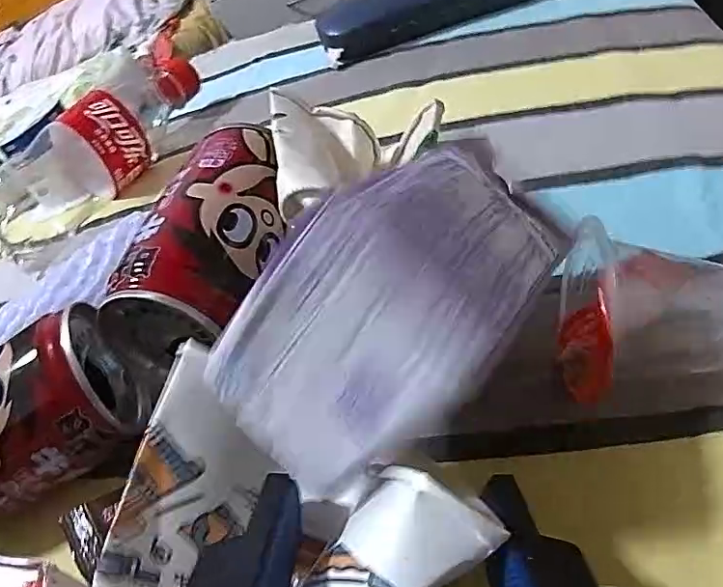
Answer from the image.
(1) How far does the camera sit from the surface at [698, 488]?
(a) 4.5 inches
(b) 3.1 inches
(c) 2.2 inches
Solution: a
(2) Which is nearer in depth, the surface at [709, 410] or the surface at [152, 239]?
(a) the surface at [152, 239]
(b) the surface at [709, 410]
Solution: b
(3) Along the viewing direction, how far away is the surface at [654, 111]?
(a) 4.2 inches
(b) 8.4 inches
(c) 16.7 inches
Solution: b
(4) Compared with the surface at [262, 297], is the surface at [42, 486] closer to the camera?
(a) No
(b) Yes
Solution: a
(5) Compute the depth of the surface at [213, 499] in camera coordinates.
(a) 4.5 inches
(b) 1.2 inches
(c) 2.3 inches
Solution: a
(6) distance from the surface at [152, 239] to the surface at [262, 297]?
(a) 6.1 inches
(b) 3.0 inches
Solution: b
